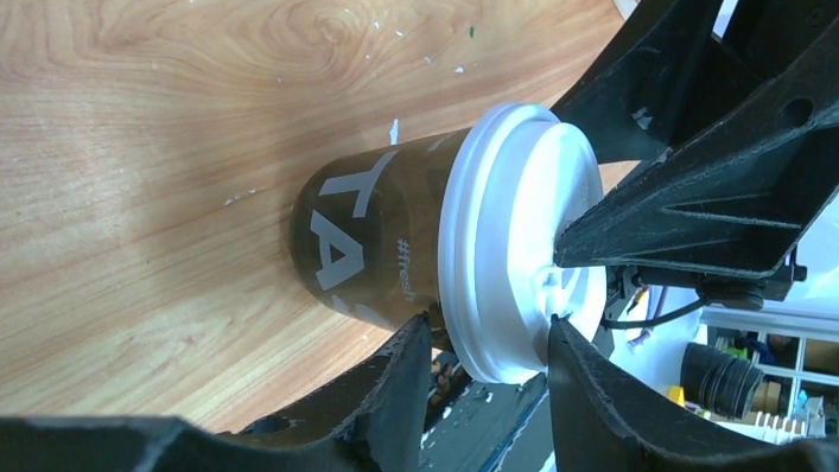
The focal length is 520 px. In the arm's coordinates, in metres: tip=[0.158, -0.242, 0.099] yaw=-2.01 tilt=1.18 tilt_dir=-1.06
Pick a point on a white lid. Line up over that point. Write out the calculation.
White lid: pixel (523, 186)
Where the gripper would land: (488, 325)
Offset right in the image ≈ -0.003 m
Offset up in the image ≈ 0.039 m
Image right, in the arm's axes = (cos(yaw), sin(yaw)) = (cos(-2.01), sin(-2.01)) = (-0.425, -0.905)
Image up, in the arm's axes = (-sin(yaw), cos(yaw)) = (0.905, -0.425)
Move = offset right * image right + offset up * image up = -0.003 * (-0.425, -0.905) + 0.039 * (0.905, -0.425) = (0.037, -0.014) m
New position = tip + move = (0.158, -0.242) + (0.037, -0.014) = (0.195, -0.256) m
Distance to move = sqrt(0.037^2 + (-0.014)^2) = 0.040 m
Already lined up (within 0.02 m)? 0.040 >= 0.02, so no
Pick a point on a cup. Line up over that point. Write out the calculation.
Cup: pixel (430, 216)
Where the gripper would land: (488, 325)
Offset right in the image ≈ -0.009 m
Offset up in the image ≈ 0.031 m
Image right, in the arm's axes = (cos(yaw), sin(yaw)) = (cos(-2.01), sin(-2.01)) = (-0.425, -0.905)
Image up, in the arm's axes = (-sin(yaw), cos(yaw)) = (0.905, -0.425)
Move = offset right * image right + offset up * image up = -0.009 * (-0.425, -0.905) + 0.031 * (0.905, -0.425) = (0.032, -0.005) m
New position = tip + move = (0.158, -0.242) + (0.032, -0.005) = (0.190, -0.247) m
Distance to move = sqrt(0.032^2 + (-0.005)^2) = 0.032 m
Already lined up (within 0.02 m)? 0.032 >= 0.02, so no
